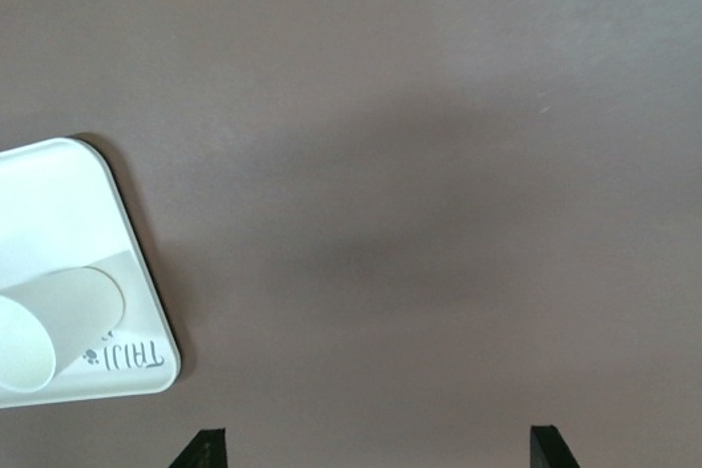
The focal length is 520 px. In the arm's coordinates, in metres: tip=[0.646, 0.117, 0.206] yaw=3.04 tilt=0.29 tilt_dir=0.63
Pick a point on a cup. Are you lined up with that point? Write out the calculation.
Cup: at (41, 322)
Spot straight below the gripper: (459, 243)
Offset right in the picture ≈ -0.275 m
Offset up in the picture ≈ -0.046 m
Picture right, in the arm's axes = (cos(yaw), sin(yaw)) = (cos(3.04), sin(3.04)) = (-0.995, 0.101)
Picture up, in the arm's axes = (-sin(yaw), cos(yaw)) = (-0.101, -0.995)
Move = offset right × picture right + offset up × picture up = -0.275 × (-0.995, 0.101) + (-0.046) × (-0.101, -0.995) = (0.278, 0.018) m
Target = tip + move = (0.646, 0.117) + (0.278, 0.018) = (0.924, 0.135) m
Length of the move = √(0.278² + 0.018²) = 0.279 m
Lined up (within 0.02 m)? 0.279 ≥ 0.02, so no
